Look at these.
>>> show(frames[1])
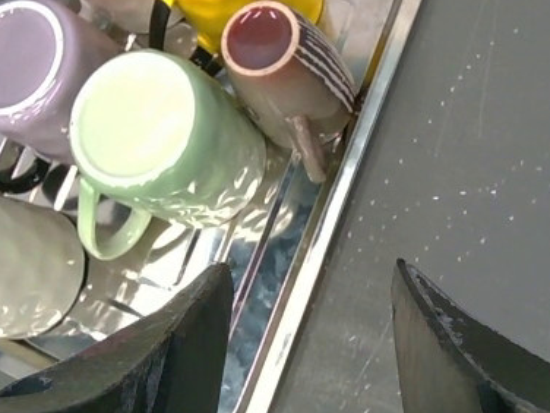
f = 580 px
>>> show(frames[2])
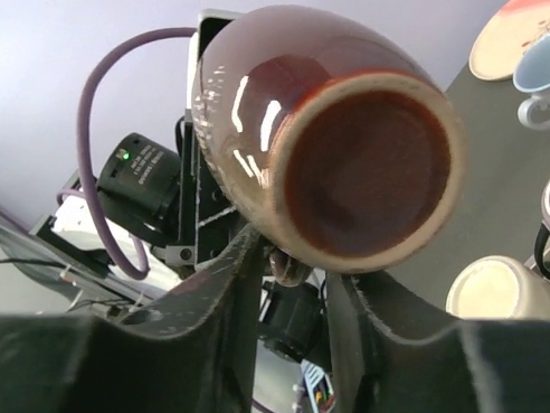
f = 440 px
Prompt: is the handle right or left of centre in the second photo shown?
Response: right

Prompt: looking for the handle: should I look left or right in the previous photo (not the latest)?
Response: left

